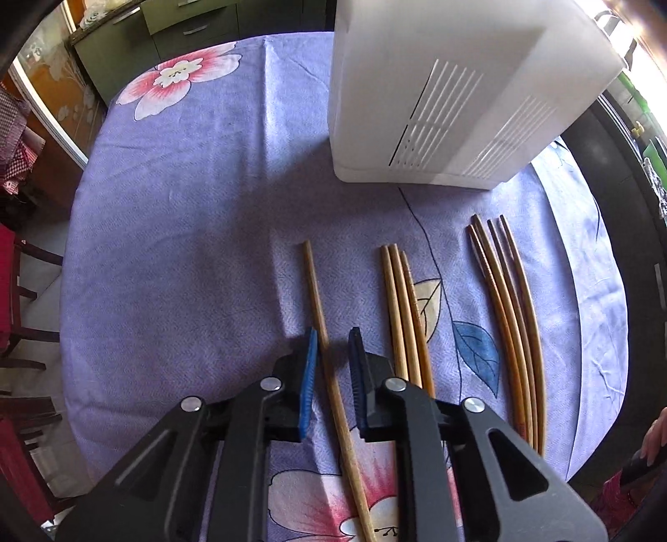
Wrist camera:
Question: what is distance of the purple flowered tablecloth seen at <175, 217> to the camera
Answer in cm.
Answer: Maybe 13.9 centimetres.

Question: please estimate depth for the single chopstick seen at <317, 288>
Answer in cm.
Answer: I'd estimate 13.6 centimetres.

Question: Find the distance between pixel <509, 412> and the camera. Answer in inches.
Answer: It's roughly 4.9 inches from the lens.

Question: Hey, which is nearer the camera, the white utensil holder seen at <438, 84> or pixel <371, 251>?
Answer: That's the white utensil holder seen at <438, 84>.

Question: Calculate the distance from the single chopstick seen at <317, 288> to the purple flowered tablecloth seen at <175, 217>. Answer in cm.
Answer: It comes to 10.2 centimetres.

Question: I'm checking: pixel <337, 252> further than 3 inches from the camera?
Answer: yes

